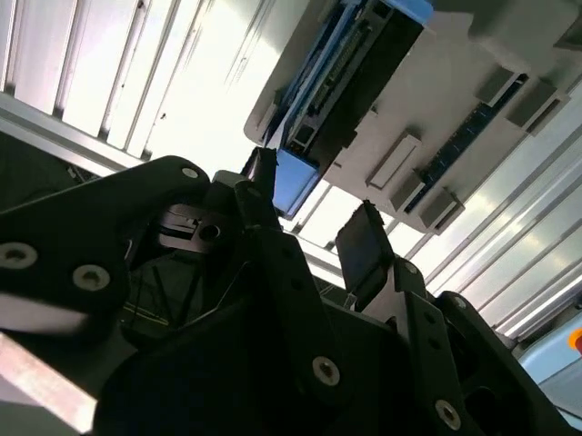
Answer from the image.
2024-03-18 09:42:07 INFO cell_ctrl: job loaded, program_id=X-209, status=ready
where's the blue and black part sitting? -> It's in the grey fixture on the metal table.
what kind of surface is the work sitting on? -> a silver, grooved metal table
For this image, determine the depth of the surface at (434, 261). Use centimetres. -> Its depth is about 38.6 centimetres.
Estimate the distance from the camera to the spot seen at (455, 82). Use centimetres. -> Somewhere near 28.2 centimetres.
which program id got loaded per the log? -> X-209
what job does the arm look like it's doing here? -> handling a part at a fixture
